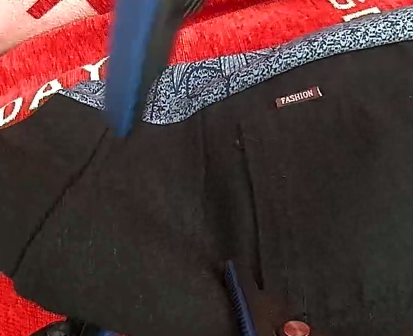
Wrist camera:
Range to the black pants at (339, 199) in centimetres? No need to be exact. 17 cm
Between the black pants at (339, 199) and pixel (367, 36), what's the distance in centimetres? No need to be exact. 12 cm
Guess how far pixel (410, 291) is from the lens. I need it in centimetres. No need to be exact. 13 cm
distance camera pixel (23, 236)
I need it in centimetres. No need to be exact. 7 cm
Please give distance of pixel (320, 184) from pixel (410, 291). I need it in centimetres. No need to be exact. 7 cm
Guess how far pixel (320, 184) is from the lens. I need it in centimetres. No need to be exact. 17 cm
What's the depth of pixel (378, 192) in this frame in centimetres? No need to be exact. 16 cm
